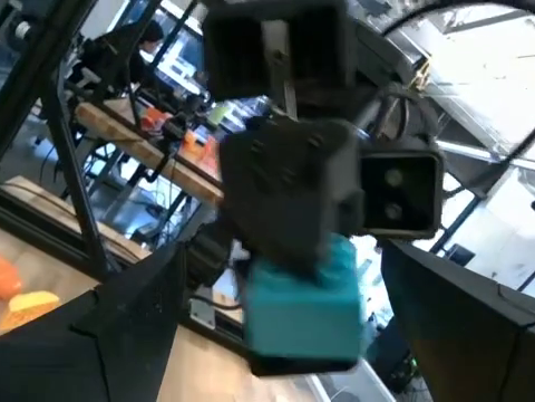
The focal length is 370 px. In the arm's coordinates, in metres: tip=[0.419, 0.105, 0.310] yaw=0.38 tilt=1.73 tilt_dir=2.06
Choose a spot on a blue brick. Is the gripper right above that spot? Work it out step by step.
Blue brick: pixel (305, 302)
Where the gripper would land: (293, 261)
Error right in the picture ≈ 0.004 m
Error up in the picture ≈ -0.017 m
Picture right, in the arm's axes = (cos(yaw), sin(yaw)) = (cos(0.38), sin(0.38)) = (0.929, 0.371)
Picture up, in the arm's axes = (-sin(yaw), cos(yaw)) = (-0.371, 0.929)
Move = error right * picture right + error up * picture up = 0.004 * (0.929, 0.371) + (-0.017) * (-0.371, 0.929) = (0.010, -0.014) m
Goal = tip + move = (0.419, 0.105) + (0.010, -0.014) = (0.429, 0.091) m
Distance to move = sqrt(0.010^2 + (-0.014)^2) = 0.017 m
Lined up (within 0.02 m)? 0.017 < 0.02, so yes
